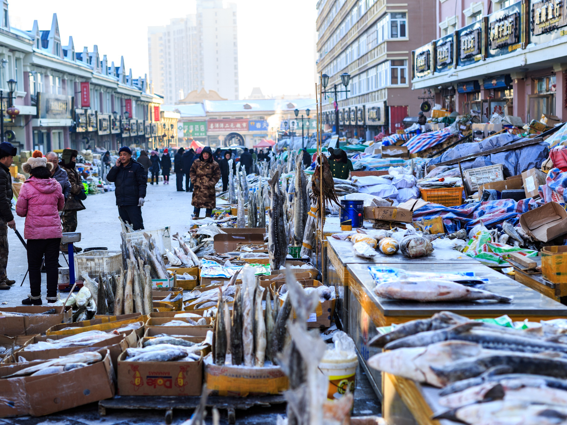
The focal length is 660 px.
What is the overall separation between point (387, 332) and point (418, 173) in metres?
9.66

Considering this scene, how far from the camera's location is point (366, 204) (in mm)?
8504

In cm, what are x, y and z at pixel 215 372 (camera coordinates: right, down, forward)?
(-41, 95, 394)

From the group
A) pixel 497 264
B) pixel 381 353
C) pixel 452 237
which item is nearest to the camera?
pixel 381 353

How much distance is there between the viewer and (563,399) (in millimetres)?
2307

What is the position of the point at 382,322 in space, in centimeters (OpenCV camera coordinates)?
(54, 60, 364)

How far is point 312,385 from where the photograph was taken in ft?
7.31

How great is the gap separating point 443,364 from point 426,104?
85.7 feet

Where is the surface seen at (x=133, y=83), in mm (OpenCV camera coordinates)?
(-15183, -13024, 67141)

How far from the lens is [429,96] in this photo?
100 ft

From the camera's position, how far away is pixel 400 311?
140 inches

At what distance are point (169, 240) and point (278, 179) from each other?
1713mm

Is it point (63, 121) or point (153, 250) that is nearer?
point (153, 250)

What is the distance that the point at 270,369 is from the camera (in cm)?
393

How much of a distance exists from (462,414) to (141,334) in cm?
309

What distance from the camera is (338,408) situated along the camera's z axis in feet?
8.15

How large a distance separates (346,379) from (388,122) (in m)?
35.2

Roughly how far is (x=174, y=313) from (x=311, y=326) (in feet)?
3.67

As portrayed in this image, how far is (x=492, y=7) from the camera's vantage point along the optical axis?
20.7 metres

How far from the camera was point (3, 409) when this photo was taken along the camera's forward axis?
13.0 ft

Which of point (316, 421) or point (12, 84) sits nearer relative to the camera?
point (316, 421)

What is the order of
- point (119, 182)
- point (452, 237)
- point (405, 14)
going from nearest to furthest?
point (452, 237), point (119, 182), point (405, 14)

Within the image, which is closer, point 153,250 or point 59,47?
point 153,250
